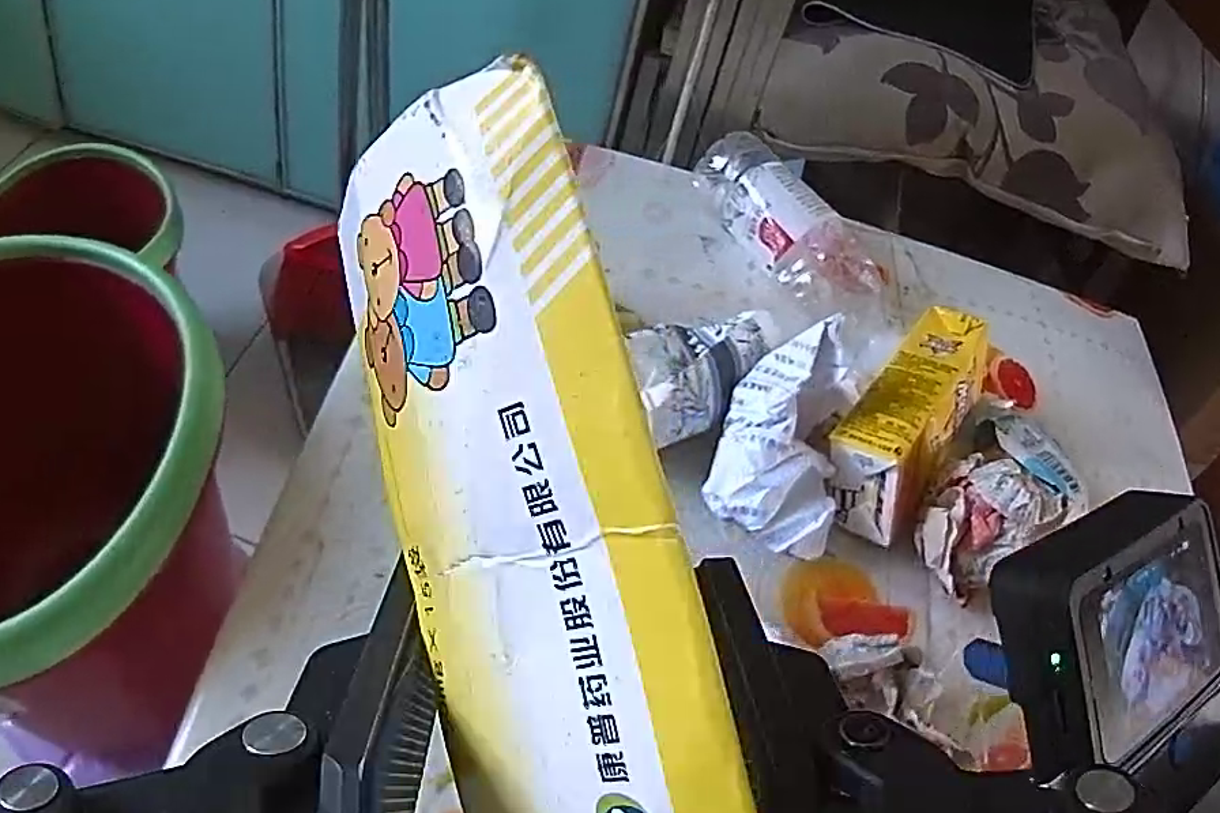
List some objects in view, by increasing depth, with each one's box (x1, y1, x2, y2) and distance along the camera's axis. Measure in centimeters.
crumpled plastic wrapper: [915, 411, 1085, 602]; 33.6 cm
yellow food package: [828, 306, 990, 546]; 34.9 cm
crumpled white paper: [701, 313, 859, 558]; 35.0 cm
crumpled plastic wrapper: [625, 312, 768, 449]; 37.3 cm
clear plastic bottle: [696, 132, 890, 327]; 46.2 cm

